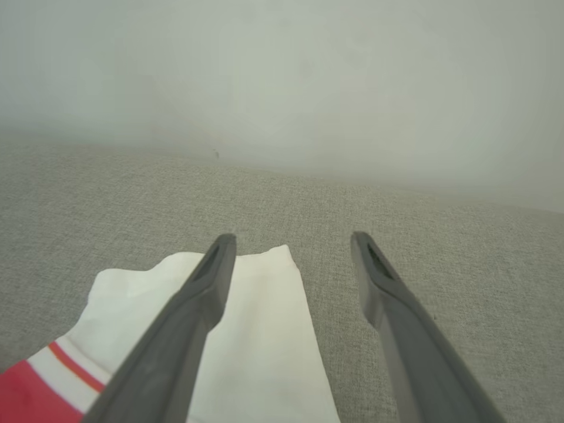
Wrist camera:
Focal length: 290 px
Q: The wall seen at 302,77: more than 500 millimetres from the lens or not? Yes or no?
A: No.
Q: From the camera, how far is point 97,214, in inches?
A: About 8.6 inches.
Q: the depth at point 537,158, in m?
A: About 0.332 metres.
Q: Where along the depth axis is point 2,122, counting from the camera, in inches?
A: About 19.5 inches.
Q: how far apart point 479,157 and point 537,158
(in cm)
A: About 6.8 centimetres.
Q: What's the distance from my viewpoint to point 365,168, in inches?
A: About 15.7 inches.
